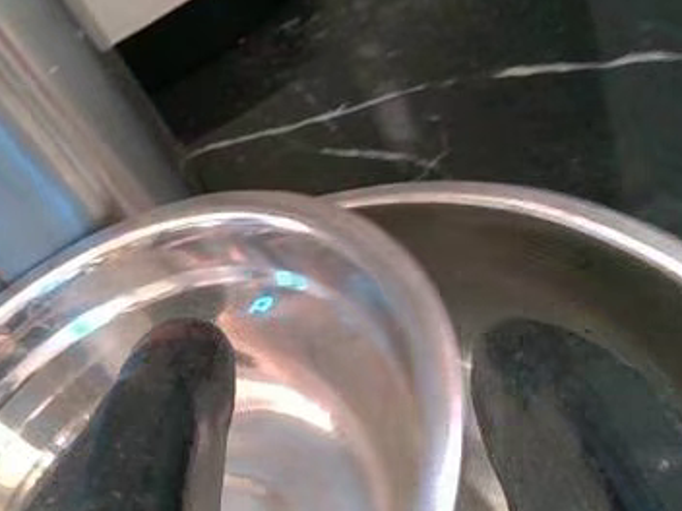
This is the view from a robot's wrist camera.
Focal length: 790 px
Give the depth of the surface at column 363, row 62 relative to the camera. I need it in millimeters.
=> 304 millimeters.
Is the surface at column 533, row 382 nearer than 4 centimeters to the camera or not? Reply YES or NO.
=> NO
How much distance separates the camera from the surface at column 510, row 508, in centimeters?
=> It's 9.2 centimeters away.
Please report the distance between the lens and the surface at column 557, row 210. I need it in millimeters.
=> It's about 159 millimeters away.
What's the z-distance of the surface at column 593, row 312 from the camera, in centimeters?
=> 16.6 centimeters from the camera.
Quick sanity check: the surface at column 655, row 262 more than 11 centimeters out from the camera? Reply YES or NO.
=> YES
